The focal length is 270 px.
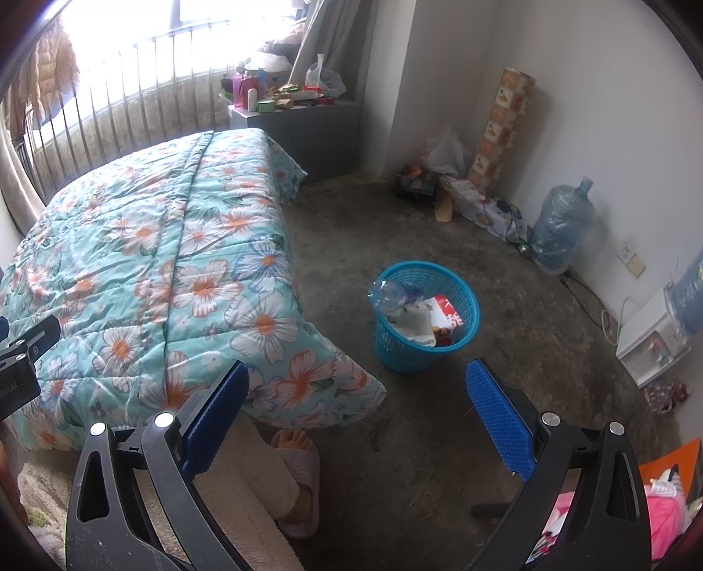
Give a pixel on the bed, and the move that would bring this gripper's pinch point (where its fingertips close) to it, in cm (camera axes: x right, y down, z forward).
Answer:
(145,246), offset (-24.3, -8.5, 10.6)

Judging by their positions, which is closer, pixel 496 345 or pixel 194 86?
pixel 496 345

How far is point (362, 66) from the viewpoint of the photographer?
1.074 metres

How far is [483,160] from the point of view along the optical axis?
3.829 feet

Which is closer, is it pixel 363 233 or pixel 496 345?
pixel 496 345

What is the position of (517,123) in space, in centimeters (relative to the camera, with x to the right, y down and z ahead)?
(77.8, -80.7, 96.1)

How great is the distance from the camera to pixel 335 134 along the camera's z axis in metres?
1.128

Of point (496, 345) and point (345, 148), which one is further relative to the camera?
point (345, 148)

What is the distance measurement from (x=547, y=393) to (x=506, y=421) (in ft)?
2.966

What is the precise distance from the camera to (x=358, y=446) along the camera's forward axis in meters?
0.581

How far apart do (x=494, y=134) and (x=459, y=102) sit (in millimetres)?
321

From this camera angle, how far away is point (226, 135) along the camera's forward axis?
48.3 centimetres

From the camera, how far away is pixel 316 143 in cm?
110.0

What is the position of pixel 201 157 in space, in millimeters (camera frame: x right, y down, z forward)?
(-286, -242, 392)

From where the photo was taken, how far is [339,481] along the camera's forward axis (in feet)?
1.701

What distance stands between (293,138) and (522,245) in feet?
3.772

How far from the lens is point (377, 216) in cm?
113.9

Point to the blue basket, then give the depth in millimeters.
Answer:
(398, 352), 603 millimeters

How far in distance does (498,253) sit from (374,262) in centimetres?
59.7
